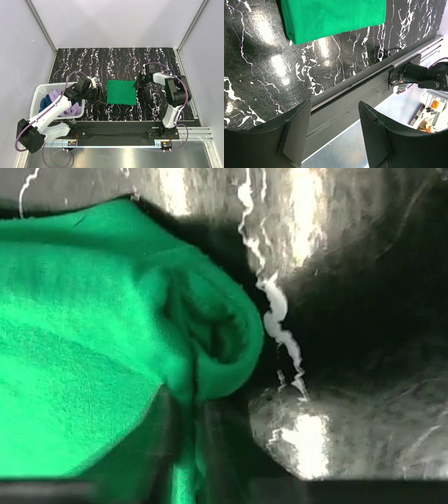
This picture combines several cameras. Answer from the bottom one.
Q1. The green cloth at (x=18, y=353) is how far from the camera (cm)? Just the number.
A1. 16

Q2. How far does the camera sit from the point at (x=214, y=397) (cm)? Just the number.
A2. 13

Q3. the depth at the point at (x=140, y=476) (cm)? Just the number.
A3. 8

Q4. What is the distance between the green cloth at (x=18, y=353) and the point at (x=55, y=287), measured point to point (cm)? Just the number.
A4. 4

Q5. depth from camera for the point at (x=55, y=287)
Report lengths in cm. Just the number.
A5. 14

